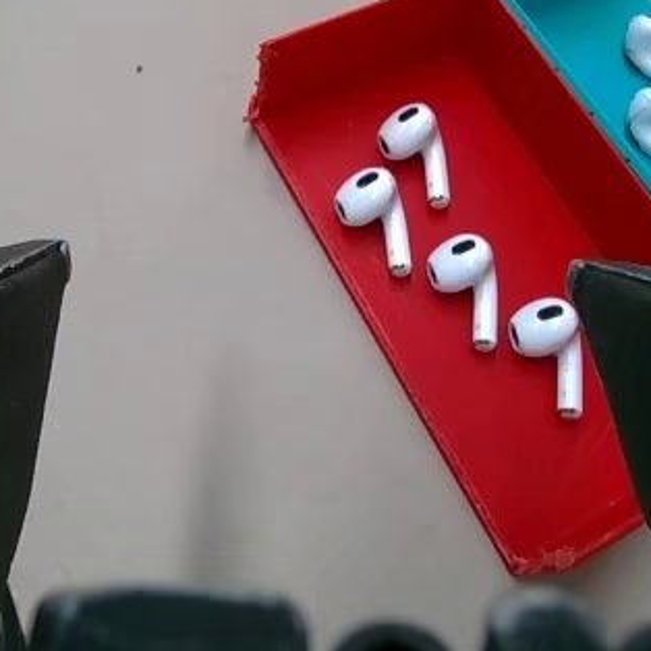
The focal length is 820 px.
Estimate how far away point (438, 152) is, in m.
0.237
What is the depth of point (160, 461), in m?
0.194
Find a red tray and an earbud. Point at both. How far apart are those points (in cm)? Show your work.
Red tray: pixel (540, 183), depth ≈ 24.1 cm
Earbud: pixel (463, 266), depth ≈ 21.7 cm
Difference across the image ≈ 3.7 cm
Depth difference = 24.1 - 21.7 = 2.4 cm
Straight-line distance = sqrt(difference across the image^2 + depth difference^2) = sqrt(3.7^2 + 2.4^2) = 4.4 cm
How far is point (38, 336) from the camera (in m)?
0.092
